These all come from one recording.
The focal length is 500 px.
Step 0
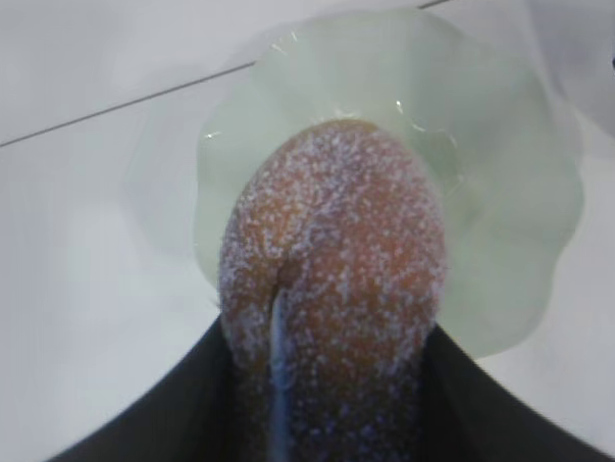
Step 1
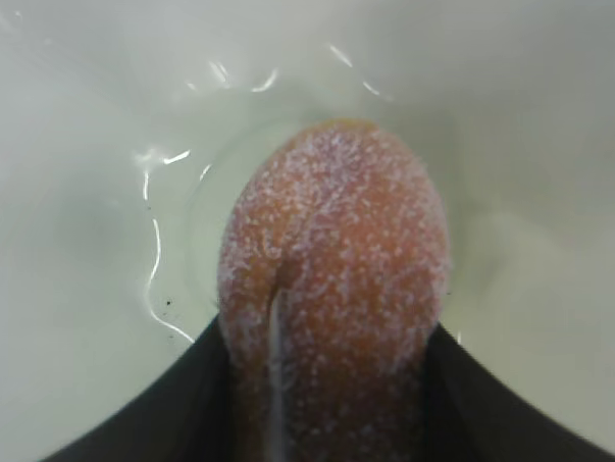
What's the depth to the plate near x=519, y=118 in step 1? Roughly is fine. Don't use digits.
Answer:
one hundred fifty-two millimetres
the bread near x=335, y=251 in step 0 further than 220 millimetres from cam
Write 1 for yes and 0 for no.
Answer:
0
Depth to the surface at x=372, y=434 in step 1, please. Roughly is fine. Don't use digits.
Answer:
eighty-nine millimetres
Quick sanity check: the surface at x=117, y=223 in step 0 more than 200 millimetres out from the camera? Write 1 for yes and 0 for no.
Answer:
1
